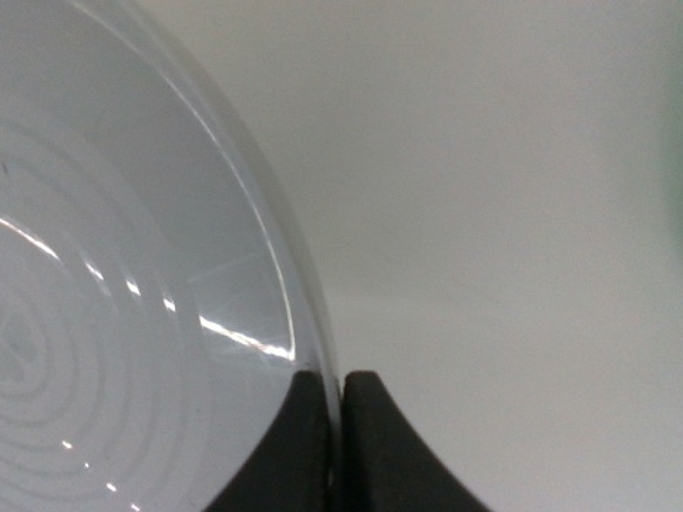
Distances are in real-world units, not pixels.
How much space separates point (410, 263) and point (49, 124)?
145mm

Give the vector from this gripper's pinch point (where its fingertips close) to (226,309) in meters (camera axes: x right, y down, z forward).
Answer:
(-0.020, -0.022, 0.008)

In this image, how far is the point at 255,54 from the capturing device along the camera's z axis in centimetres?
22.9

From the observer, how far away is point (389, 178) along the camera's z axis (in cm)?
23.4

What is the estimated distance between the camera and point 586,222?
0.24 m

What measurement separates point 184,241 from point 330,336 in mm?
124

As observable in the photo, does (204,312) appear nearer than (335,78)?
Yes

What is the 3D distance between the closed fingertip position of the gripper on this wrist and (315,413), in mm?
21

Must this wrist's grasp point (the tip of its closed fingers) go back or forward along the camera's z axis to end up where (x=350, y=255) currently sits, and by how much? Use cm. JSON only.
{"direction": "forward", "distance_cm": 11.8}

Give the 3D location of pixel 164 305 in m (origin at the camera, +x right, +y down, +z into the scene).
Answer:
(-0.036, 0.010, 0.128)

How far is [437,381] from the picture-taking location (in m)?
0.24

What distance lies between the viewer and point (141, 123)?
0.388 feet

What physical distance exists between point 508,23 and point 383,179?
2.66 inches

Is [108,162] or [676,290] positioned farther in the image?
[676,290]

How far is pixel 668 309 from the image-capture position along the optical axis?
239 millimetres

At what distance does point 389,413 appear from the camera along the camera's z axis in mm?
101

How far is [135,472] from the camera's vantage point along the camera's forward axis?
0.463ft

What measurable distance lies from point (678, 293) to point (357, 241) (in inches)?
4.48

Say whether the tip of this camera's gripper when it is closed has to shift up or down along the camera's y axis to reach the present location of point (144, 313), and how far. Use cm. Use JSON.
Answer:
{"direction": "up", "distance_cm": 2.1}

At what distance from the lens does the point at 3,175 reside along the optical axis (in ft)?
0.41

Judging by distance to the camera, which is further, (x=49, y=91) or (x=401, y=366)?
(x=401, y=366)

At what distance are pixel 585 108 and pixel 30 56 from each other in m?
0.18

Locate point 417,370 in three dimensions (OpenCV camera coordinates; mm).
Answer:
(28, 42, 241)

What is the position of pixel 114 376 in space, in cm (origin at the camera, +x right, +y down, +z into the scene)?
(-4.9, 2.6, 13.5)

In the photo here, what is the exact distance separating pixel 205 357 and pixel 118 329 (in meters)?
0.02
